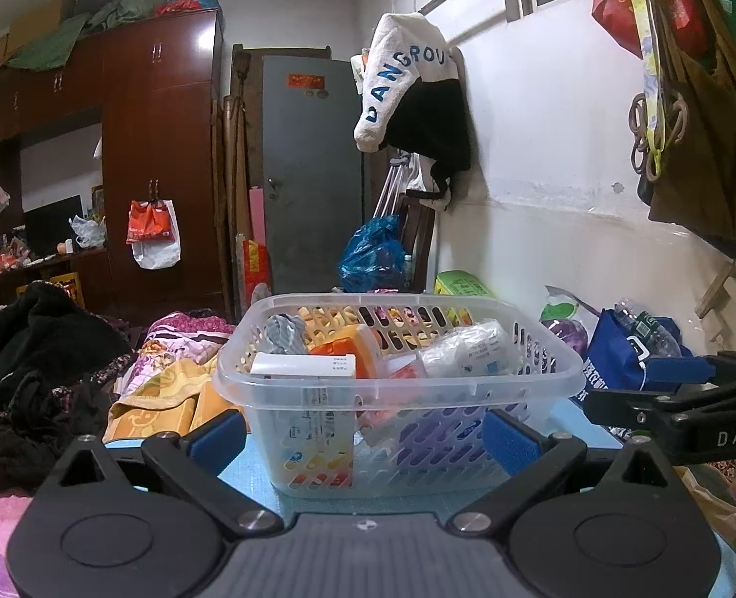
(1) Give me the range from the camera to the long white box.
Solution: 0.24 m
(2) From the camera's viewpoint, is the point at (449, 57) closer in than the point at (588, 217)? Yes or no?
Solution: no
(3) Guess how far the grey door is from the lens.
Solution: 2.54 m
